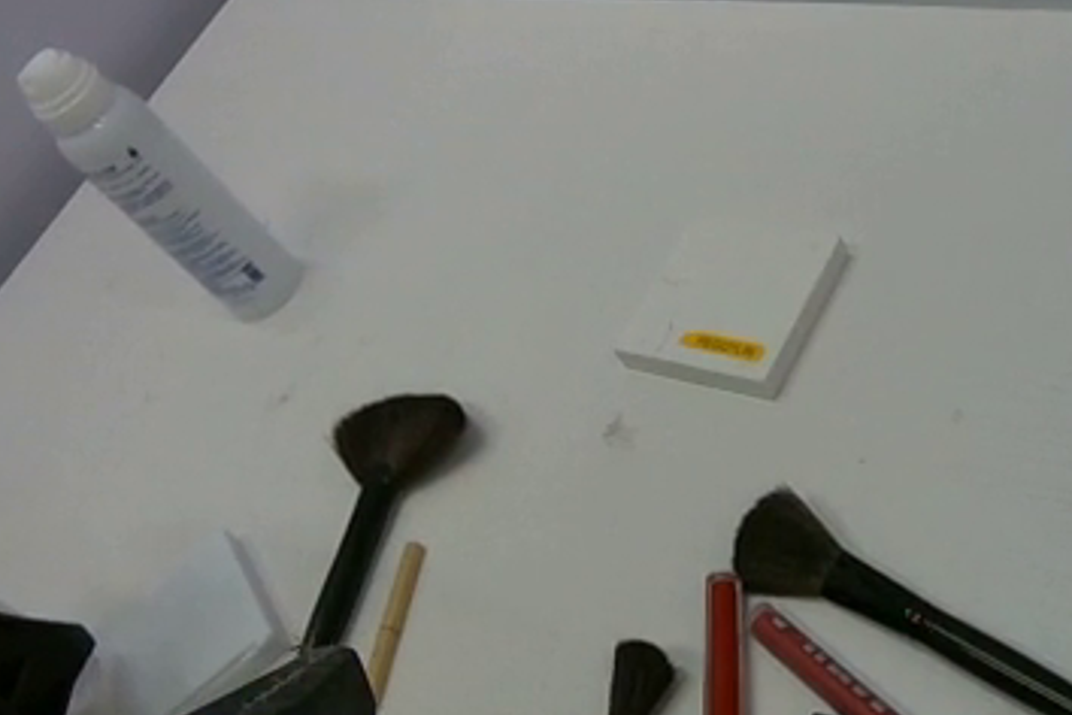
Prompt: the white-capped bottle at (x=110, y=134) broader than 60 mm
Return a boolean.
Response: False

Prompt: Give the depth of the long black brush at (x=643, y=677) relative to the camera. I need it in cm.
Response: 41.6 cm.

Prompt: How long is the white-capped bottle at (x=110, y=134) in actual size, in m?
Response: 0.155 m.

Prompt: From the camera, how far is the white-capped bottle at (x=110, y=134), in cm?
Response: 52.5 cm.

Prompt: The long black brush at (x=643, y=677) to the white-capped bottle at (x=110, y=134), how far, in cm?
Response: 34.8 cm.

